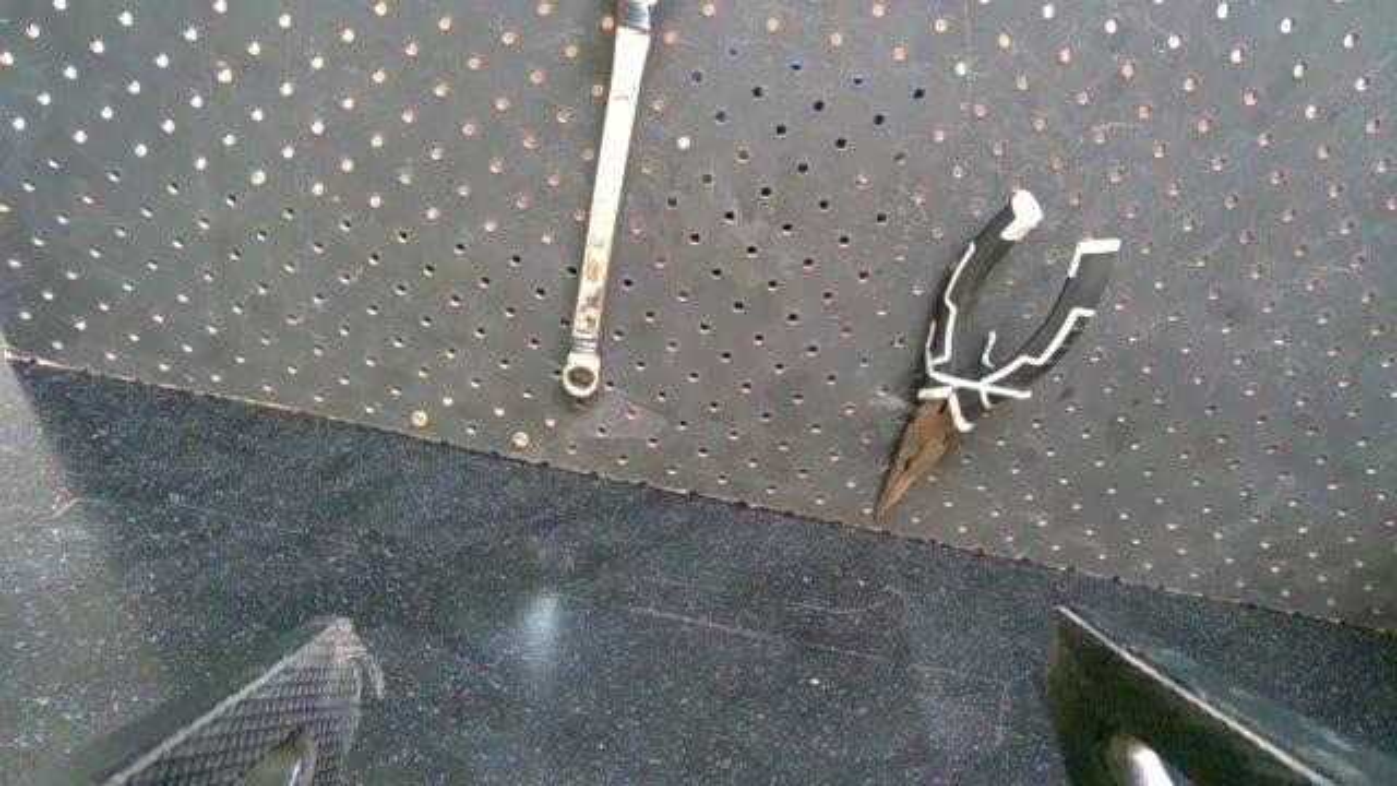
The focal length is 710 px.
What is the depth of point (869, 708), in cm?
28.1
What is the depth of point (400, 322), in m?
0.342
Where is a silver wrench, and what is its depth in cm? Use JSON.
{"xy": [634, 57], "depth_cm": 27.8}
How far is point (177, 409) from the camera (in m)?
0.351
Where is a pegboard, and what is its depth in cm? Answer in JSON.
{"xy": [297, 171], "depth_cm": 31.4}
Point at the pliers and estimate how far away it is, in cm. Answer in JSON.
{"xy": [968, 385], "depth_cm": 31.1}
